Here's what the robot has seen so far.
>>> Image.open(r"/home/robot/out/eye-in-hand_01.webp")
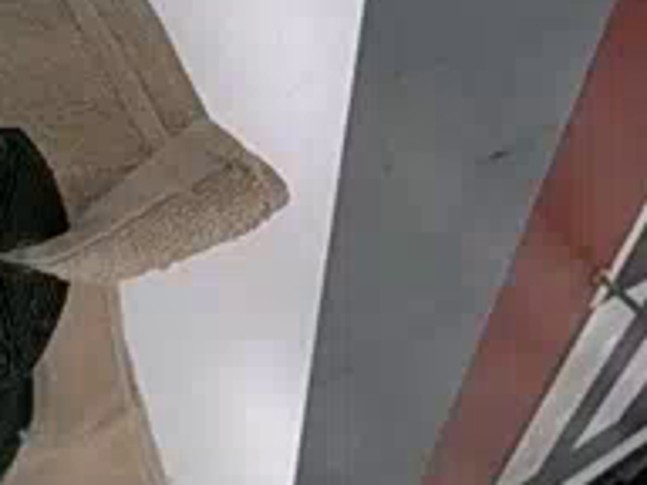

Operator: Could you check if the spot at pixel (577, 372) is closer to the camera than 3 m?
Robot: No
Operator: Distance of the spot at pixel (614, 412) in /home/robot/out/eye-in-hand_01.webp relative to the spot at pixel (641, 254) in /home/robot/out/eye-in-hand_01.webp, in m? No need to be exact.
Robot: About 2.6 m
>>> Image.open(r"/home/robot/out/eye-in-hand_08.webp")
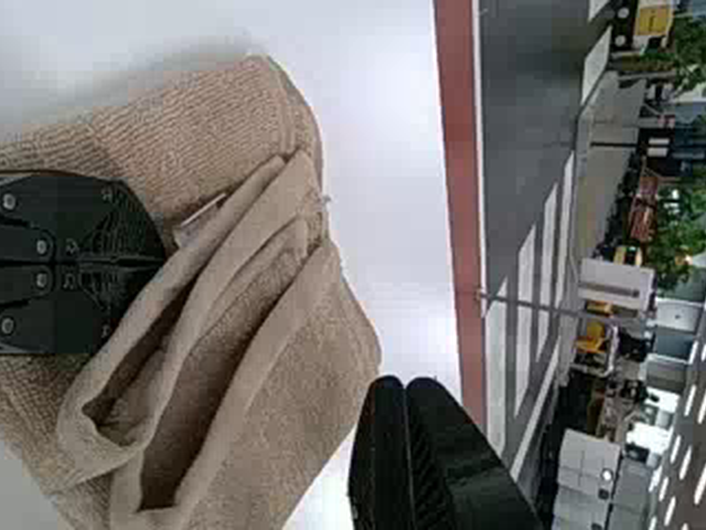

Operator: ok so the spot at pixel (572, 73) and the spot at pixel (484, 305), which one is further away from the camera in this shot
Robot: The spot at pixel (572, 73)
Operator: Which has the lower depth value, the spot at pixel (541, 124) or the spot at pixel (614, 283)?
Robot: The spot at pixel (541, 124)
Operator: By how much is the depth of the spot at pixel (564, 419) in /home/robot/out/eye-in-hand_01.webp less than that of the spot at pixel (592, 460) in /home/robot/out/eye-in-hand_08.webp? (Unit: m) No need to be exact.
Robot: 2.8 m
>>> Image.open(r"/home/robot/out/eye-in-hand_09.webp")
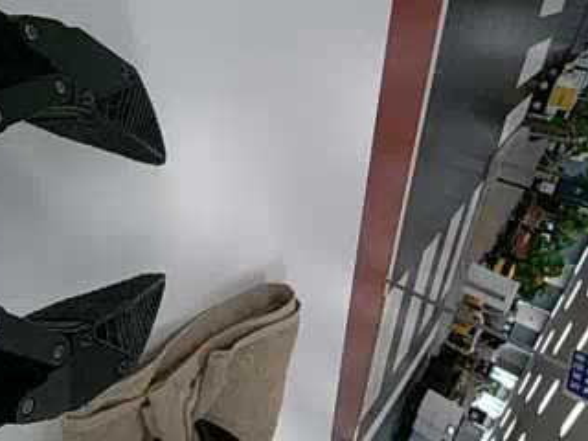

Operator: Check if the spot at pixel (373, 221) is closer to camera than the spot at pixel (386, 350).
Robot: Yes
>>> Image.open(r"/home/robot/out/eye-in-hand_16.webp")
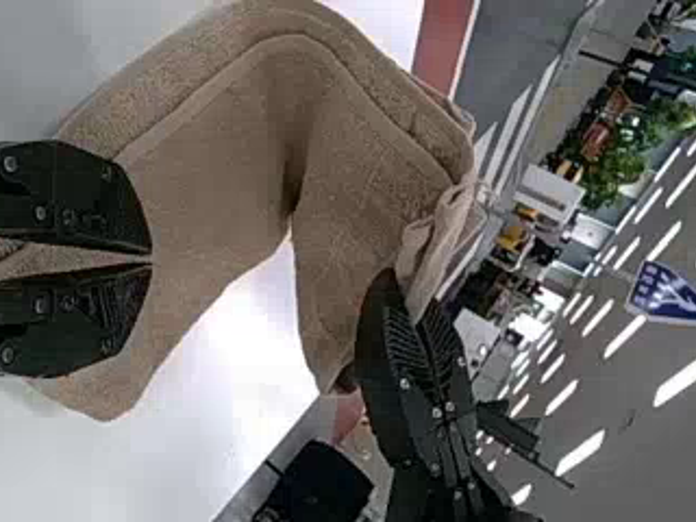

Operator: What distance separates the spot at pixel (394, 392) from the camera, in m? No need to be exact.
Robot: About 0.2 m
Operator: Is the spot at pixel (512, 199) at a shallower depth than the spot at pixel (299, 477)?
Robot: No
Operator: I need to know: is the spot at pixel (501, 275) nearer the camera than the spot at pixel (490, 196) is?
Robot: No
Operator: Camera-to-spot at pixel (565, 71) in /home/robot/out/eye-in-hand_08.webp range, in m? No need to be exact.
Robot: About 4.4 m
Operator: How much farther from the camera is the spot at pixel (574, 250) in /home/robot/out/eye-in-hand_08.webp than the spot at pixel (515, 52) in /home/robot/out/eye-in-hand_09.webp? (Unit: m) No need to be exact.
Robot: 1.6 m
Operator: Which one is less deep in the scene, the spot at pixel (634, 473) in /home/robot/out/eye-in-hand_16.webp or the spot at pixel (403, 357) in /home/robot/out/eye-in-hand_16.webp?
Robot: The spot at pixel (403, 357) in /home/robot/out/eye-in-hand_16.webp
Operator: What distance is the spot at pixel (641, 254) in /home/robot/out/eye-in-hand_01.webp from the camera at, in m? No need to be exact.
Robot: About 3.7 m
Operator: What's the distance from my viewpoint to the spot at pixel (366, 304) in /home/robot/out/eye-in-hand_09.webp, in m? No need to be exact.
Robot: About 3.5 m
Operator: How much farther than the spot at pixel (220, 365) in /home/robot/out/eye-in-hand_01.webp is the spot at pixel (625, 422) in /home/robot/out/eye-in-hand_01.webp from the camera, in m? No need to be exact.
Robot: About 5.6 m
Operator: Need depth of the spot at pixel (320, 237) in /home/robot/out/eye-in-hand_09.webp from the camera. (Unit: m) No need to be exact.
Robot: About 0.5 m
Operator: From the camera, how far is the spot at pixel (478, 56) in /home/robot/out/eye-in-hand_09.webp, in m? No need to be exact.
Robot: About 3.6 m
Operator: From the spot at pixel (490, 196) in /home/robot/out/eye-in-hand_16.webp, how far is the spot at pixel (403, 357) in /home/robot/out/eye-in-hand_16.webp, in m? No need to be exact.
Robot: About 6.6 m
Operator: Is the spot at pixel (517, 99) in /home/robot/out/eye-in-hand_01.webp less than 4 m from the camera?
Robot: Yes
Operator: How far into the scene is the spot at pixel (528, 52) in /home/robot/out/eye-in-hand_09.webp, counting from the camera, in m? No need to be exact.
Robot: About 5.6 m
